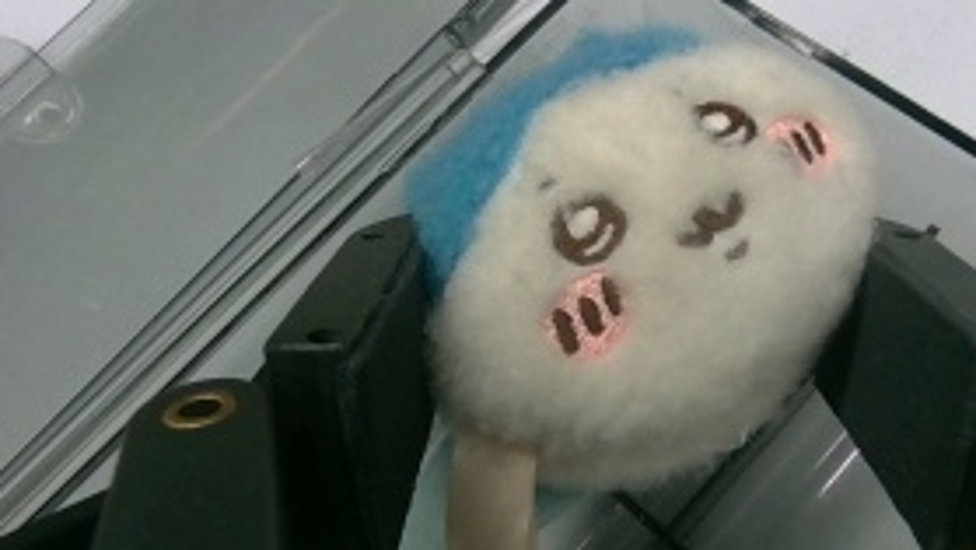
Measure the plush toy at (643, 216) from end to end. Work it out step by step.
Actual size ≈ 5.0 cm
Opposite edges: (624, 33), (671, 475)
Apparent size = √((671 - 624)² + (475 - 33)²) = 444 px
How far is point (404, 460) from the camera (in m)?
0.081
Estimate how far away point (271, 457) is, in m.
0.064
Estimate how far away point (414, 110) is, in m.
0.163
